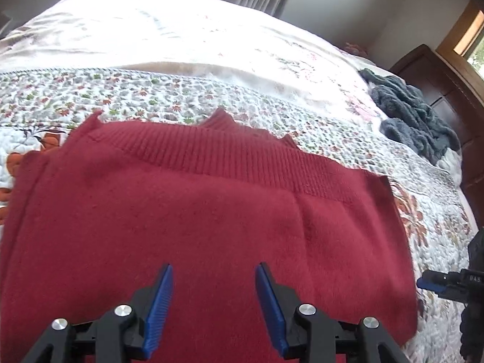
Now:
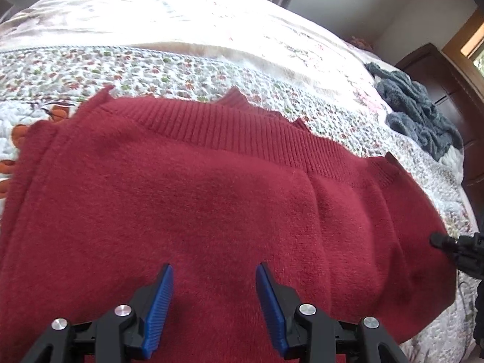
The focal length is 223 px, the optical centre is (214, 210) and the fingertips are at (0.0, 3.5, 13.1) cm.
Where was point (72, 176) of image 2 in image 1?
[64, 206]
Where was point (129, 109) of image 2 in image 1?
[117, 136]
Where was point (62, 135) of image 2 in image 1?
[52, 166]
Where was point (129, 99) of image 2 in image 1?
[117, 124]
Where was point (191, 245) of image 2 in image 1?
[176, 267]
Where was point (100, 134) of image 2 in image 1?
[89, 162]
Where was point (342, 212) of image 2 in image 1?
[329, 231]
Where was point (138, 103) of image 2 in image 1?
[125, 129]
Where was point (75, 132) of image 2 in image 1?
[64, 161]
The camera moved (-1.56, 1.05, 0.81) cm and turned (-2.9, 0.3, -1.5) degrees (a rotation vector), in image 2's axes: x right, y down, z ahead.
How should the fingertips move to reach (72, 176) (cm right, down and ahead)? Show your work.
Same point in image 1: (64, 206)
Lens distortion: too large to triangulate
Estimated depth ≈ 13.7 cm
Right of the camera ≈ -10.2 cm
Down from the camera ≈ -2.4 cm
Offset = (right, down, depth) − fingertips = (-10.2, -2.4, 13.7) − (0.0, 3.5, 13.1) = (-10.2, -5.9, 0.6) cm
Is that point where the fingertips would close? no
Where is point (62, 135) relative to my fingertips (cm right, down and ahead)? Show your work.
Same point in image 1: (52, 166)
Lens distortion: too large to triangulate
Estimated depth ≈ 14.0 cm
Right of the camera ≈ -12.1 cm
Down from the camera ≈ -5.9 cm
Offset = (right, down, depth) − fingertips = (-12.1, -5.9, 14.0) − (0.0, 3.5, 13.1) = (-12.1, -9.4, 0.9) cm
Is that point where the fingertips would close? no
